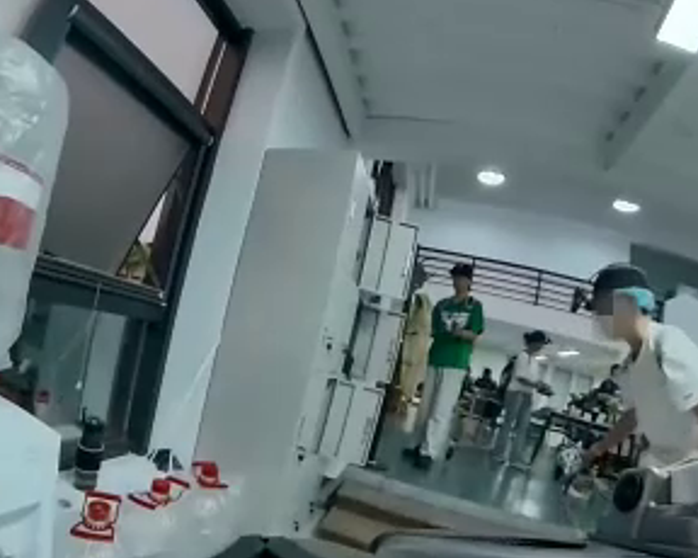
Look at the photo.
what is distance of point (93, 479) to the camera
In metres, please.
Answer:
roughly 0.884 metres
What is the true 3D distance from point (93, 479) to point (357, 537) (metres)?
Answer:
roughly 1.449 metres
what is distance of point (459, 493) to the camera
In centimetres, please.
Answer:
roughly 238.1 centimetres
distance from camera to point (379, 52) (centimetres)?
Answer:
roughly 223.1 centimetres
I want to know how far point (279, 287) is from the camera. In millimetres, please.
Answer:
roughly 1409 millimetres
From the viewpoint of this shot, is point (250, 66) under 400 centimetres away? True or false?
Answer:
true
